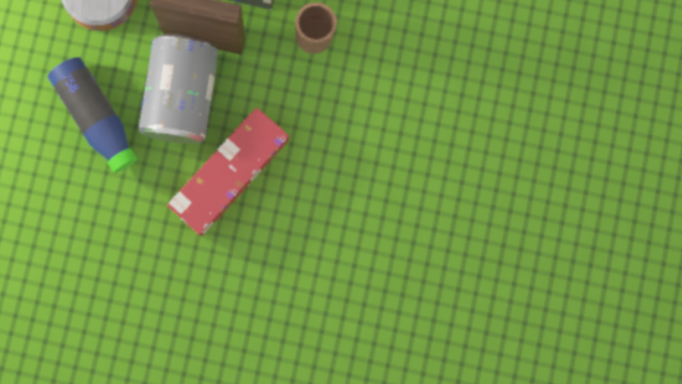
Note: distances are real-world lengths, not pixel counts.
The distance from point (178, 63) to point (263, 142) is 12.8cm.
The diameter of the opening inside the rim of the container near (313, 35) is 3.8cm.
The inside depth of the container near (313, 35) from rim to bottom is 5.2cm.
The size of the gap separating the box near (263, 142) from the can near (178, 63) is 1.9cm.
